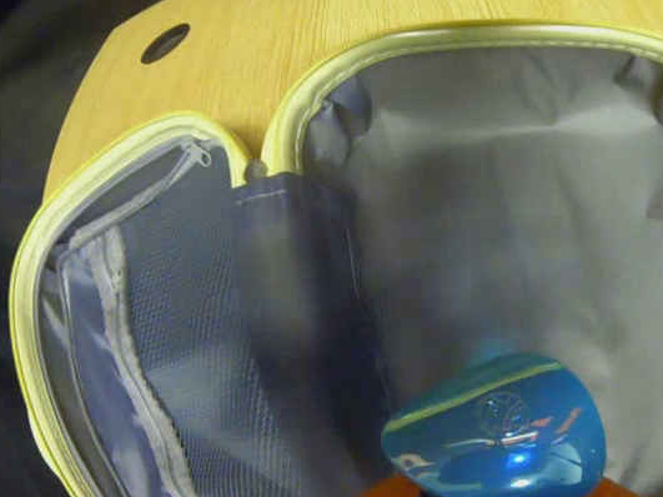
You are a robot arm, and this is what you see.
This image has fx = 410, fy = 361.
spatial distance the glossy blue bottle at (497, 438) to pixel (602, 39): 20.8 centimetres
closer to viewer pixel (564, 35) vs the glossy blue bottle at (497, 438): the glossy blue bottle at (497, 438)
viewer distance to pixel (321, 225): 18.0 centimetres
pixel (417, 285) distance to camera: 19.1 centimetres
